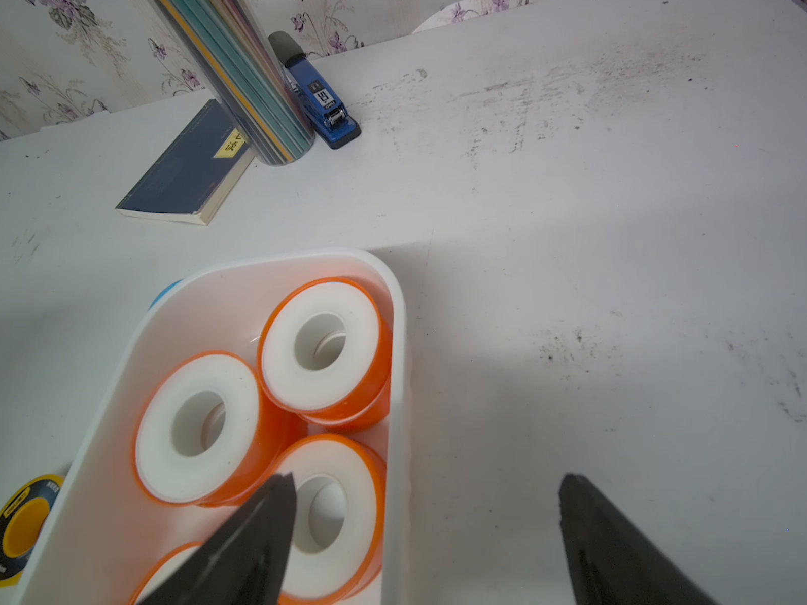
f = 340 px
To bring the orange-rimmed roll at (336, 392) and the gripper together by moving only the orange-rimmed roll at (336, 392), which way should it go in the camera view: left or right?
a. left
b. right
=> b. right
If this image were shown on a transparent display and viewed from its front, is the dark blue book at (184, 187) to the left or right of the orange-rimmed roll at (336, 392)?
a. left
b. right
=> a. left
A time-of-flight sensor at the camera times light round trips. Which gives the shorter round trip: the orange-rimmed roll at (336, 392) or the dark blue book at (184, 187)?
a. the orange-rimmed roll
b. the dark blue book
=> a. the orange-rimmed roll
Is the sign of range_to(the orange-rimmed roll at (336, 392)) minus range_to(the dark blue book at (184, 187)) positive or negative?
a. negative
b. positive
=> a. negative
